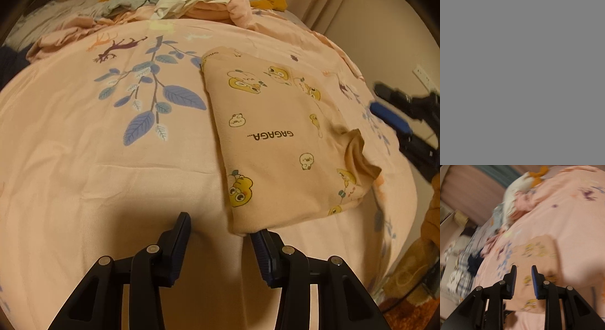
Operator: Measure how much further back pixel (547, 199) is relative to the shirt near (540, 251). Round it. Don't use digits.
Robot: fifteen centimetres
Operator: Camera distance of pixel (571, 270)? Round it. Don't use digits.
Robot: fifteen centimetres
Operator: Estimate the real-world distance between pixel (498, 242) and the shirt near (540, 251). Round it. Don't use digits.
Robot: forty-three centimetres
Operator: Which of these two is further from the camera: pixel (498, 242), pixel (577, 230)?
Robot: pixel (498, 242)
